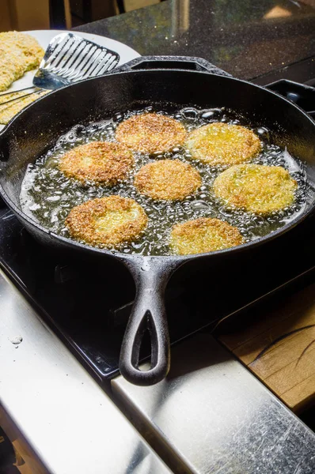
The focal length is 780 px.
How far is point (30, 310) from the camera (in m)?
0.743
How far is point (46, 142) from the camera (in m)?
0.910
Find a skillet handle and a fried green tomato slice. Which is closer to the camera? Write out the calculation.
Skillet handle: at (148, 321), depth ≈ 61.8 cm
Fried green tomato slice: at (256, 188), depth ≈ 84.6 cm
Comparison: 61.8 < 84.6
Closer to the camera: skillet handle
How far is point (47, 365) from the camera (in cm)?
69.5
